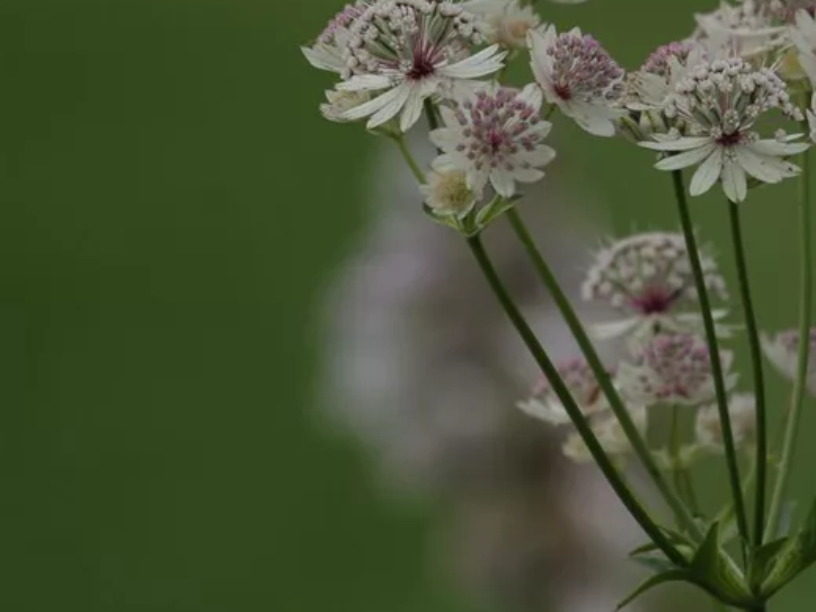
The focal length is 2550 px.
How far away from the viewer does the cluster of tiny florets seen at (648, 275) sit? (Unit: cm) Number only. 46.5
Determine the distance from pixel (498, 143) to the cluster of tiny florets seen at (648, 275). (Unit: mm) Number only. 71
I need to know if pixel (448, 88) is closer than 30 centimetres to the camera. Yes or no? No.
